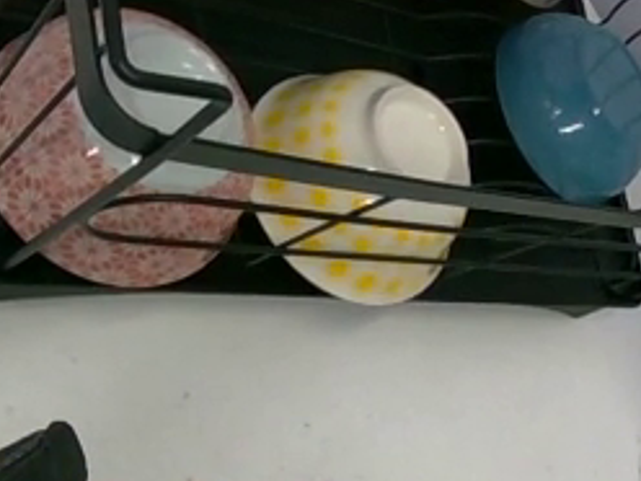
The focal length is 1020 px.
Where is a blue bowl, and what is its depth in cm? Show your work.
Position in the image: (577, 102)
Edge pixels: (535, 20), (620, 191)
Size in the image = √((620 - 535)² + (191 - 20)²) = 191 px
Physical size ≈ 10.8 cm
Distance = focal length × physical size / size in the image = 1020 × 10.8 / 191 = 57.7 cm
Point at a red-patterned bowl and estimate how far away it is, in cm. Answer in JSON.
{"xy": [65, 164], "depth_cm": 36.5}
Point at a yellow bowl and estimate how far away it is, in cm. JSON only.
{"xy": [370, 120], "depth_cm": 44.8}
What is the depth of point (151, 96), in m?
0.278
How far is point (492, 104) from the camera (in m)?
0.592
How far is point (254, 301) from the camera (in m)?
0.515
